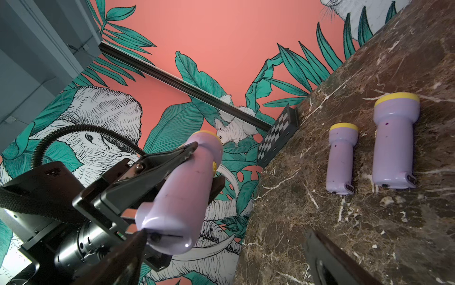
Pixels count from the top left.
<question>If the gripper sweeps from the far right of the camera view to the far left, does it pass the plug at [128, 216] after or before passing its current position?</question>
<answer>after</answer>
<question>When laying out callouts, which side of the plug at [128, 216], left or right, is nearer the gripper?</question>
<answer>right</answer>
